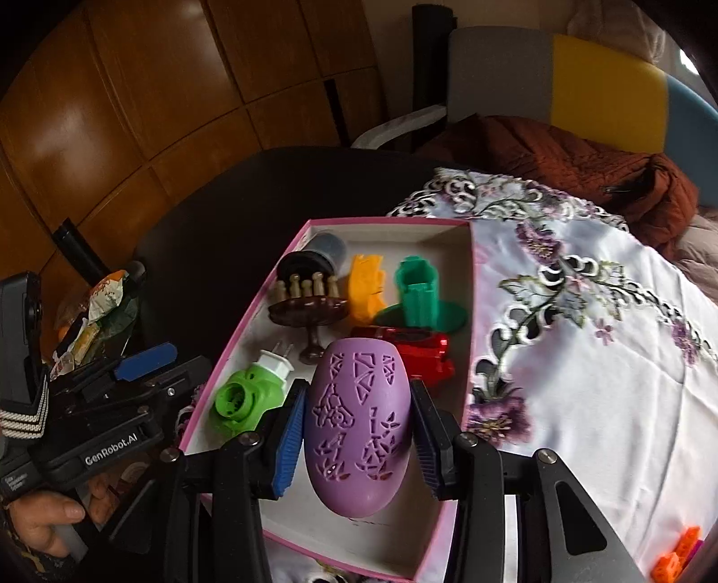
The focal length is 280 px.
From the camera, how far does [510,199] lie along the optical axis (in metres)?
0.301

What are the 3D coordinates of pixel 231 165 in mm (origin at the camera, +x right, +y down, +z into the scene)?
(-446, -524, 802)

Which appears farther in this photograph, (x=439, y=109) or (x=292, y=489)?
(x=439, y=109)

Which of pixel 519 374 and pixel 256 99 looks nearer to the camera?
pixel 519 374

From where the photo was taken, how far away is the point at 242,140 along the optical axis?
0.780 m

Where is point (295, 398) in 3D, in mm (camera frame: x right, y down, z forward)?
(-23, 32, 101)

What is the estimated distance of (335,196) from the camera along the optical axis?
399 mm

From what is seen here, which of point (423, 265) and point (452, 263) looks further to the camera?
point (452, 263)

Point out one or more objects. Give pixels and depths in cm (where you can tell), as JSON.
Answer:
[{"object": "purple patterned egg-shaped shell", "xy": [357, 422], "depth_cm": 9.2}, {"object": "green holder", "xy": [420, 294], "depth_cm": 17.7}, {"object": "black cup", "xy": [330, 247], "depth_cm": 25.7}, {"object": "white embroidered cloth", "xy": [584, 359], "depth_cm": 16.9}, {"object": "pink-rimmed box", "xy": [468, 287]}]

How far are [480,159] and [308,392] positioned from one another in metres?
0.670

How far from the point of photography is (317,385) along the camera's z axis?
10.3cm

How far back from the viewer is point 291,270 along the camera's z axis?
236 mm

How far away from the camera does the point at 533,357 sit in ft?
0.619

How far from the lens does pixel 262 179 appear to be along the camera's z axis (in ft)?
1.760

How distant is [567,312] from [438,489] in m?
0.220

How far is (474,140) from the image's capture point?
22.63 inches

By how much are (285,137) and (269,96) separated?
19.3 centimetres

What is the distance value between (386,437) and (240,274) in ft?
0.998
